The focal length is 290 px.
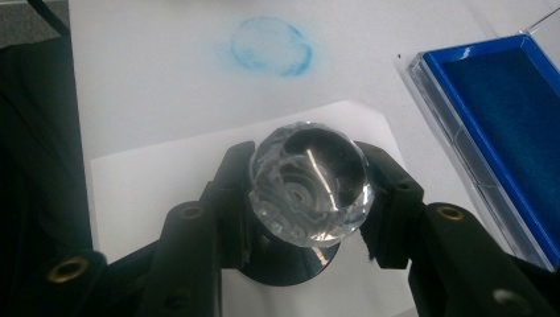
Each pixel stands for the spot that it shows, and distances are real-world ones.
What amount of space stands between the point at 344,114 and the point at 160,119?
0.316 ft

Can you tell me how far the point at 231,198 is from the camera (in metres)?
0.076

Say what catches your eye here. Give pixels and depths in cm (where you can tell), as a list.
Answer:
- clear faceted knob (307, 175)
- small white sheet (164, 164): 13.4 cm

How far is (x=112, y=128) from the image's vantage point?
0.451ft

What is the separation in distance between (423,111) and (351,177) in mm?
115

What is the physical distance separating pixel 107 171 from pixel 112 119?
2.7 cm

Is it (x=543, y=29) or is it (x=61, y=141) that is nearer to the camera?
(x=61, y=141)

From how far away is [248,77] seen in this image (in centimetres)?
16.0

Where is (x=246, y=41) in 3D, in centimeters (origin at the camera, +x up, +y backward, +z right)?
(6.9, -17.0, -2.0)

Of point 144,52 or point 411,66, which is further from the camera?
point 411,66

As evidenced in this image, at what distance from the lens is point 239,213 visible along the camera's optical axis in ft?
0.255

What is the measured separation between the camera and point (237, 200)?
0.077m

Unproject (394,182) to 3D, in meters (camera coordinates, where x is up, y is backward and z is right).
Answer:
(-0.007, -0.077, 0.031)

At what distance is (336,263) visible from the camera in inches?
5.07

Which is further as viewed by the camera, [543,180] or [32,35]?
[32,35]

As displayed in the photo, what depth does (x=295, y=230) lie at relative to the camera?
0.078m

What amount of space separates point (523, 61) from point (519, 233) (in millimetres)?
112

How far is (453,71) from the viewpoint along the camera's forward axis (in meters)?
0.167
